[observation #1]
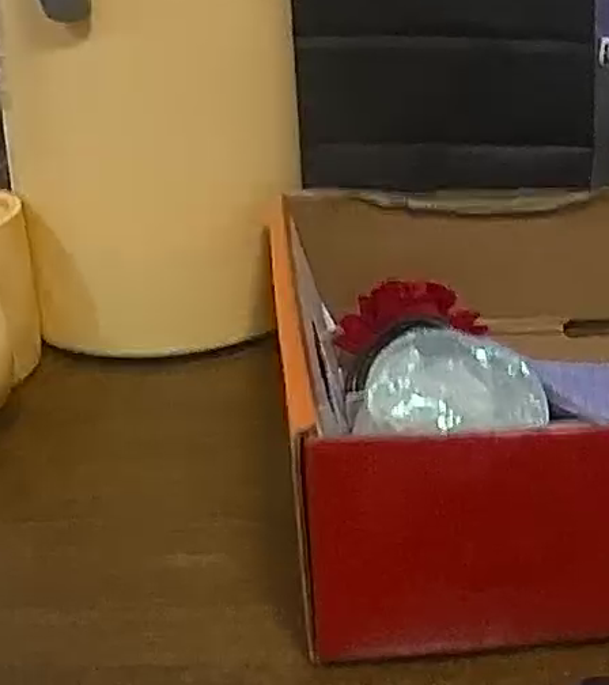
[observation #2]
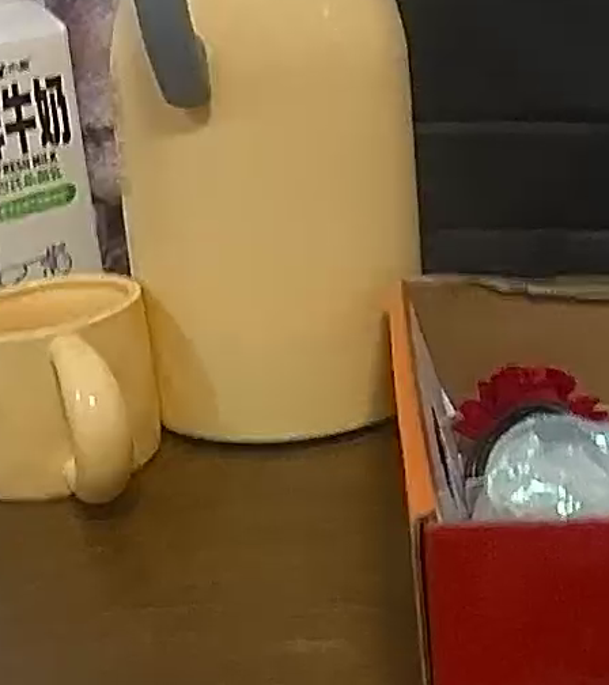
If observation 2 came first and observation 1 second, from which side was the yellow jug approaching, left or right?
right

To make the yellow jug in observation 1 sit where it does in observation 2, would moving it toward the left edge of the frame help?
no

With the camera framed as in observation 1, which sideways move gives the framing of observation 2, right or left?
left

